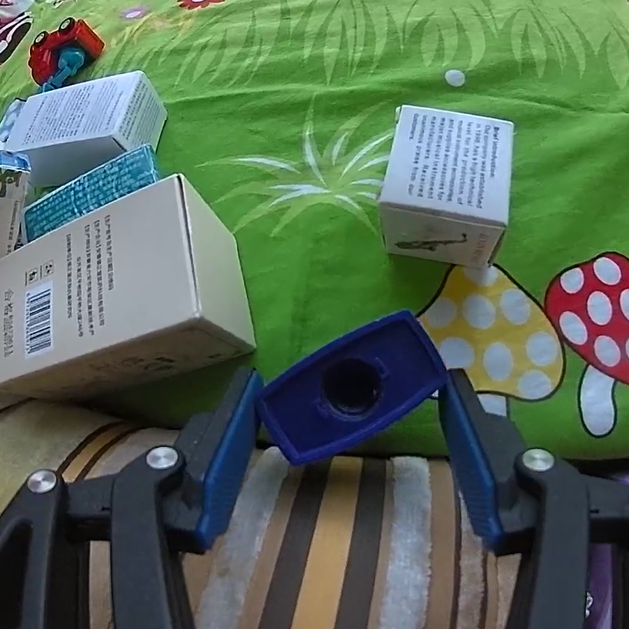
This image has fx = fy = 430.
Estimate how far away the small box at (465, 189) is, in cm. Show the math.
Real size ≈ 3.9 cm
Endpoints: (385, 176), (509, 197)
Apparent size = √((509 − 385)² + (197 − 176)²) = 126 px
Distance = focal length × real size / apparent size = 430 × 3.9 / 126 = 13.3 cm
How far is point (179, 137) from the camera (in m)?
0.198
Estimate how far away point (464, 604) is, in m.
0.083
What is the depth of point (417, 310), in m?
0.157
